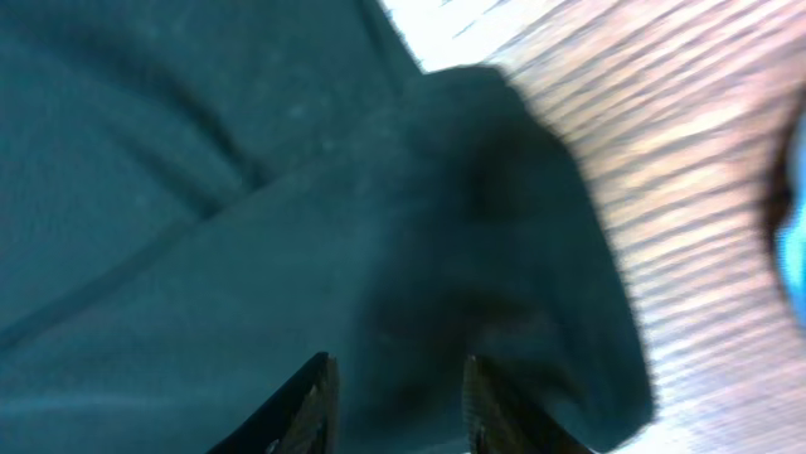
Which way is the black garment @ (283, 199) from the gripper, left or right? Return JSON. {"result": "left"}
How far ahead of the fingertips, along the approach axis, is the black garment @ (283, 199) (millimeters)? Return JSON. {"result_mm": 74}
